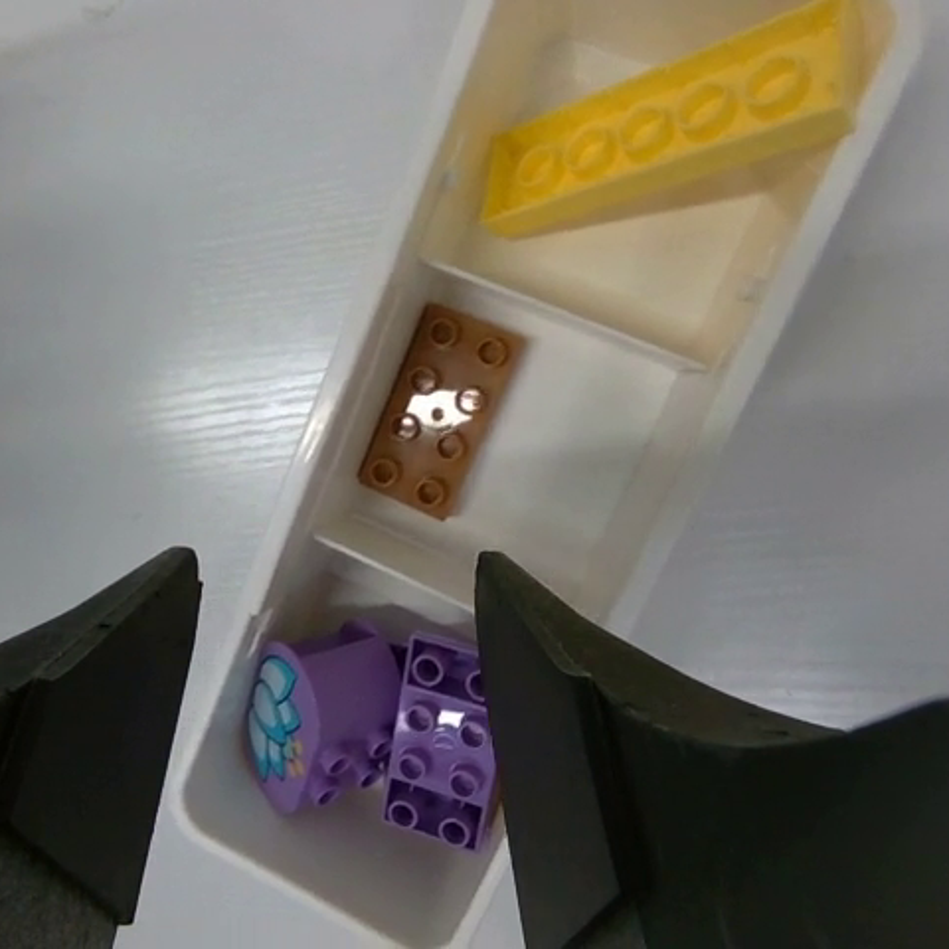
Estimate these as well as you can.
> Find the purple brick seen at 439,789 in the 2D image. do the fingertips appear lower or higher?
higher
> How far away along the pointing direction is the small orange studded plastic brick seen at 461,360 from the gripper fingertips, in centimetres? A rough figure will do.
10
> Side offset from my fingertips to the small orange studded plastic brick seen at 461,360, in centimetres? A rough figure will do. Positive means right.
4
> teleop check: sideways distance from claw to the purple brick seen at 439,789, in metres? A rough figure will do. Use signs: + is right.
0.03
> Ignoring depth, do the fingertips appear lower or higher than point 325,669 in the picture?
higher
